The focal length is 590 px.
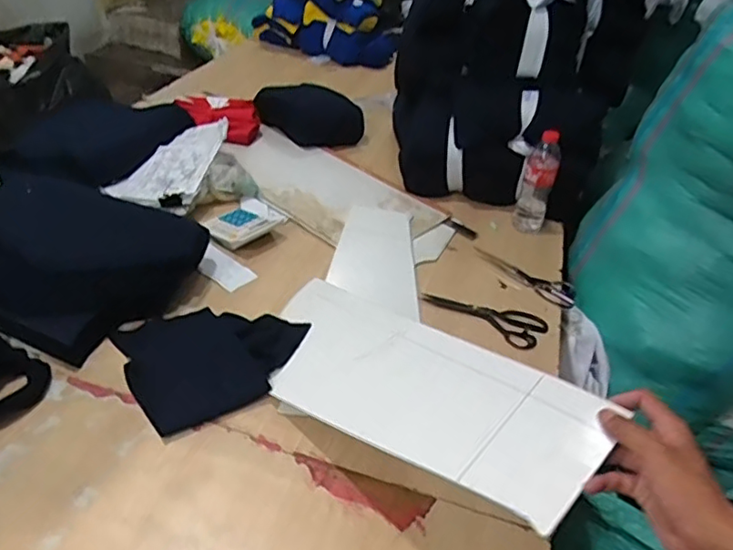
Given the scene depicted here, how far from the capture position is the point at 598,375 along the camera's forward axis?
3.692 ft

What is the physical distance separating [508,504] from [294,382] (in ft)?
1.231

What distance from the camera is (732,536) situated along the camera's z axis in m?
0.465

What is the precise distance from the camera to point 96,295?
3.134 feet

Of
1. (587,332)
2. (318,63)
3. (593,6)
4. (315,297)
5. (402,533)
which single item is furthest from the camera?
(318,63)

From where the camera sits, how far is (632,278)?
1127 millimetres

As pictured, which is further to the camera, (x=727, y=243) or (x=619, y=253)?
(x=619, y=253)

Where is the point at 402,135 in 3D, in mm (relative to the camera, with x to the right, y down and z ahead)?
(91, -367, 1559)

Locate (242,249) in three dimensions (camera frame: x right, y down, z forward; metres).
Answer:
(-0.246, -0.050, 1.160)

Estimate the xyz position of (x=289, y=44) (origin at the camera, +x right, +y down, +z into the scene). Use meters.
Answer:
(-0.295, -0.874, 2.228)

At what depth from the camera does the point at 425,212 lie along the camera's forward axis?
4.405 ft

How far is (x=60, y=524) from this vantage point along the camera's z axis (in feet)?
2.231

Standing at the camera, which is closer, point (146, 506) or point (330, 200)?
point (146, 506)

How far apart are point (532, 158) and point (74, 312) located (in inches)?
37.25

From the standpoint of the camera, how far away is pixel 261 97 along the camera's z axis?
1594 millimetres

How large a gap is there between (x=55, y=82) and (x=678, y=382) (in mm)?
2538

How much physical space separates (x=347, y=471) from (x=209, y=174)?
719mm

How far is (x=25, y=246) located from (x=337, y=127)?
0.916 metres

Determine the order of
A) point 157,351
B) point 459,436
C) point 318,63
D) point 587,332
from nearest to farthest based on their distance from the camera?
point 459,436
point 157,351
point 587,332
point 318,63

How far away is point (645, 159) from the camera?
3.610 ft

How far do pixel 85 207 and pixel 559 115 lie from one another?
1.060 metres

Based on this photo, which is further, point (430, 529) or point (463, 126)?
point (463, 126)

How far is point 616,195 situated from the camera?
1156mm
